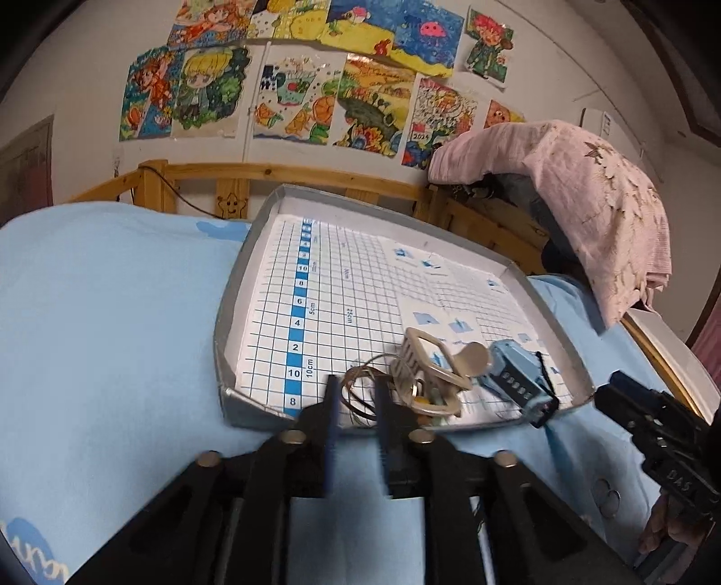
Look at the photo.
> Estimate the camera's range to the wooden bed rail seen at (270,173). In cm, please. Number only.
80.3
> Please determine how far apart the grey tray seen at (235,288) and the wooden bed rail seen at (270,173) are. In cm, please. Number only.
81.0
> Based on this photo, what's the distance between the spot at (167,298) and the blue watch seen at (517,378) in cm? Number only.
24.4
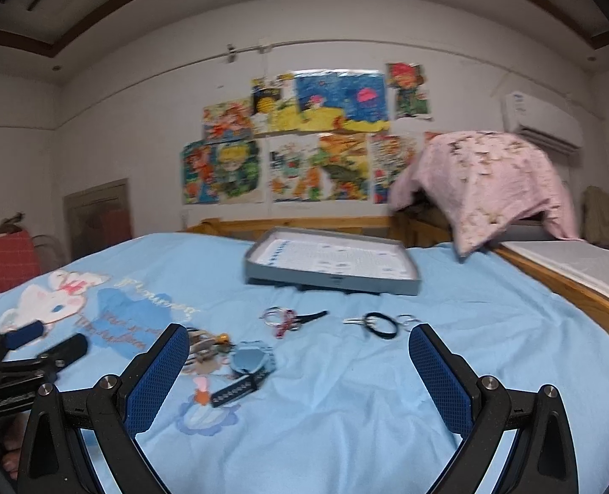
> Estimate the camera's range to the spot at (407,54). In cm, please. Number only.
113.4
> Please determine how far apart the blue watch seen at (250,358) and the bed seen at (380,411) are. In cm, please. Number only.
16.8
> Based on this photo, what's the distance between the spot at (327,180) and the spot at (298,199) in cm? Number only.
18.5
